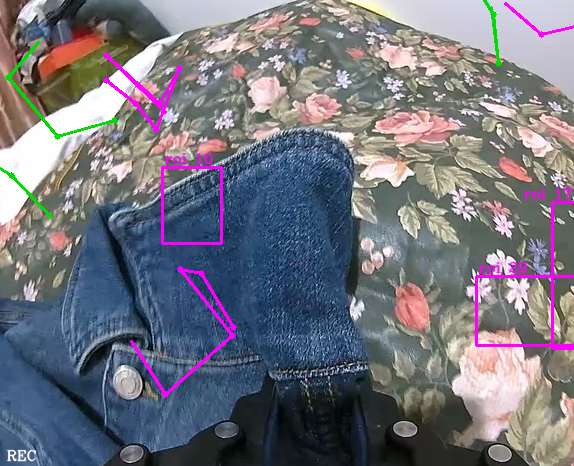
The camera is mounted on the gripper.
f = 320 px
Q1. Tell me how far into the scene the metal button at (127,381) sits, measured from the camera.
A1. 132 millimetres

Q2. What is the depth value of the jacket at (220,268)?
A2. 118 millimetres

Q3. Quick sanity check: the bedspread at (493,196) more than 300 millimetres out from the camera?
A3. no

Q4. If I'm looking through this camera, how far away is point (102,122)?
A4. 441 millimetres

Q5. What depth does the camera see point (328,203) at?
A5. 100 millimetres

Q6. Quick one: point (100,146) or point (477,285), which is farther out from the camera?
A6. point (100,146)

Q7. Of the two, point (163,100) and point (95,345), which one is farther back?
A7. point (163,100)

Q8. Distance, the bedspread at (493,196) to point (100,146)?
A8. 407 millimetres

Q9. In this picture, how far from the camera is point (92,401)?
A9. 134 millimetres

